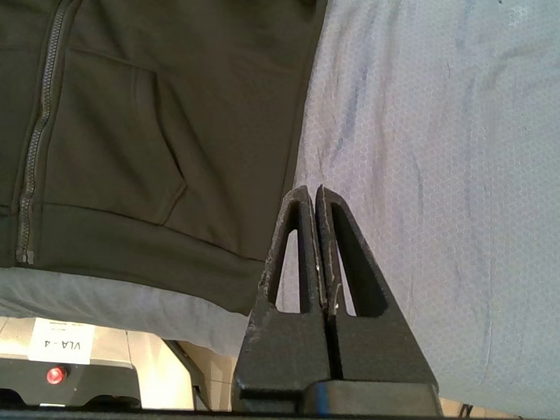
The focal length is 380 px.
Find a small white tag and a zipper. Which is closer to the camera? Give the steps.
Small white tag: pixel (61, 342), depth ≈ 71.0 cm
Zipper: pixel (25, 254), depth ≈ 32.7 cm
Comparison: 32.7 < 71.0
Closer to the camera: zipper
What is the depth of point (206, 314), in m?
0.345
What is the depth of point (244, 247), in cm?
32.8
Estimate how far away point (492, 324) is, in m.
0.345
